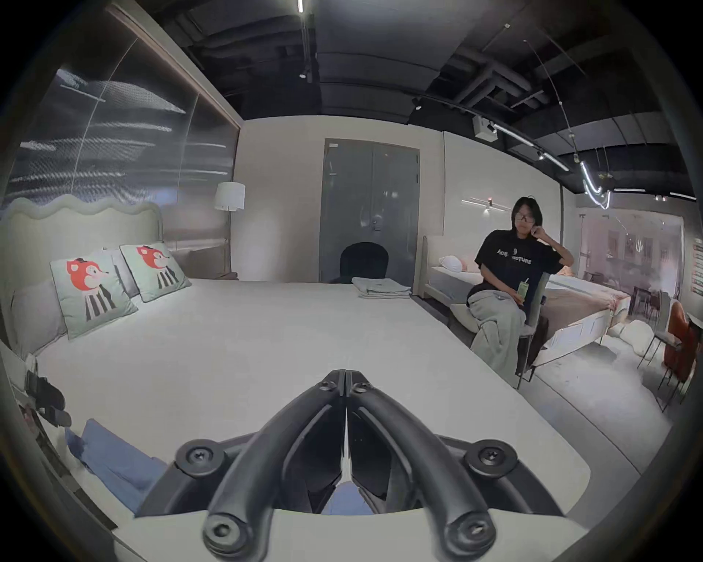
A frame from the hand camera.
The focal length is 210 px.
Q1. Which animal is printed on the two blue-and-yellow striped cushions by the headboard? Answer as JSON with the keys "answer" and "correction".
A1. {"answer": "a red fox-like animal", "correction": "The cushions are pale green, not blue-and-yellow striped."}

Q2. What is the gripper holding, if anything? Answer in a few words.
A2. Nothing, its jaws are closed.

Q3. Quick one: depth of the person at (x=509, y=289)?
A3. 0.98 m

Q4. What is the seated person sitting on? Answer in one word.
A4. Chair

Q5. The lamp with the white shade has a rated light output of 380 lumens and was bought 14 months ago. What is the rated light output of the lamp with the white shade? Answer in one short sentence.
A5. The lamp's rated light output is 380 lumens.

